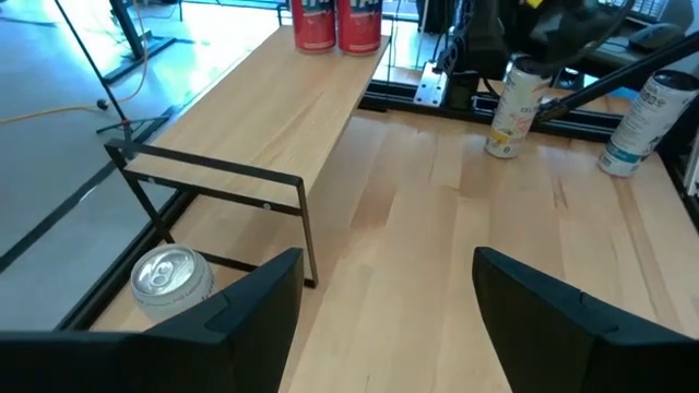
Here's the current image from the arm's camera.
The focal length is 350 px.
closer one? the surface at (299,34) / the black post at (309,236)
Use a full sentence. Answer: Of the two, the surface at (299,34) and the black post at (309,236), the one nearest the camera is the black post at (309,236).
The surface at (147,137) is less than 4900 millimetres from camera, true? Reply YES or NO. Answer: YES
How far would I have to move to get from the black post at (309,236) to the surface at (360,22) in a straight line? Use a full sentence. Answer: A string stretched from the black post at (309,236) to the surface at (360,22) would measure 328 millimetres.
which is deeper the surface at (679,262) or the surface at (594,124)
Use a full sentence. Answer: Comparing the surface at (679,262) with the surface at (594,124), the object at greater depth is the surface at (594,124).
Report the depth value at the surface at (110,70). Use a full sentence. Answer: The distance from the camera to the surface at (110,70) comes out to 2551 millimetres.
